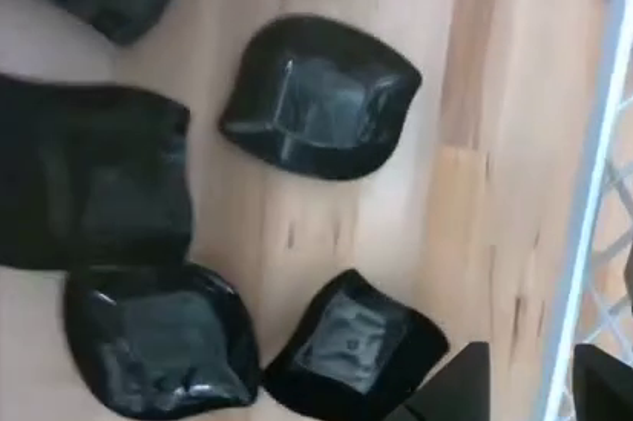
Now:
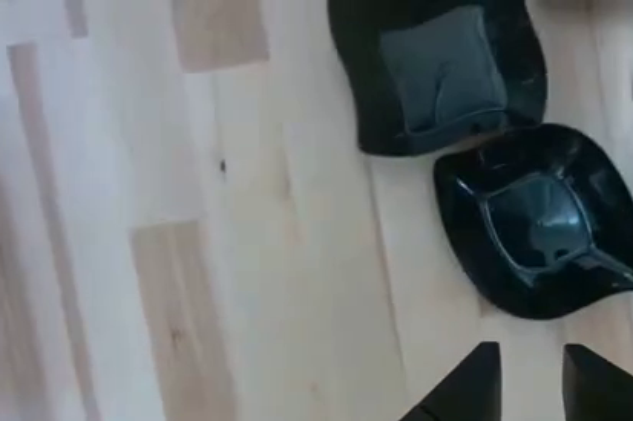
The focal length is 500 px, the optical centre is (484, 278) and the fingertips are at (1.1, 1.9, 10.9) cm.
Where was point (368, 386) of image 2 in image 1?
out of view
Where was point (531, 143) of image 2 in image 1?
[177, 273]
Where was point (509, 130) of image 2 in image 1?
[159, 261]
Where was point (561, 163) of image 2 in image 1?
[205, 293]
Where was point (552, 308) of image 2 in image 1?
[166, 412]
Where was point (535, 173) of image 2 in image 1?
[185, 292]
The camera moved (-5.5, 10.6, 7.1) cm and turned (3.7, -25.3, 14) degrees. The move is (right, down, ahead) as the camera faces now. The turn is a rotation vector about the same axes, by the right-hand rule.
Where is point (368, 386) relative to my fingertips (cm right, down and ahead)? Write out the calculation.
In image 1: out of view, so can't triangulate
Estimated depth ≈ 26.7 cm
Right of the camera = (x - centre x) * depth / focal length = (368 - 484) * 26.7 / 500 = -6.2 cm
Down from the camera = (y - centre y) * depth / focal length = (386 - 278) * 26.7 / 500 = 5.8 cm
From the fingertips = (right, down, depth) - fingertips = (-6.2, 5.8, 26.7) - (1.1, 1.9, 10.9) = (-7.3, 3.9, 15.8) cm
Between the fingers? no
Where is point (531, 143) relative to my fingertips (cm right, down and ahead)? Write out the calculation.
In image 1: (177, 273)
Lens distortion: small
Corrected for the turn = (177, 273) rotated by (-3.7, 25.3, -14) degrees = (437, 343)
Shift in y = 343 - 143 = 200 px
Pixels from centre = 343 - 278 = 65 px
Depth = (focal length * move down - pixels from centre * move ahead) / shift = (500 * 10.6 - 65 * 7.1) / 200 = (5300 - 461.5) / 200 = 4838.5 / 200 = 24.2 cm
Right of the camera = (x - centre x) * depth / focal length = (531 - 484) * 24.2 / 500 = 2.3 cm
Down from the camera = (y - centre y) * depth / focal length = (143 - 278) * 24.2 / 500 = -6.5 cm
From the fingertips = (right, down, depth) - fingertips = (2.3, -6.5, 24.2) - (1.1, 1.9, 10.9) = (1.2, -8.4, 13.3) cm
Between the fingers? no
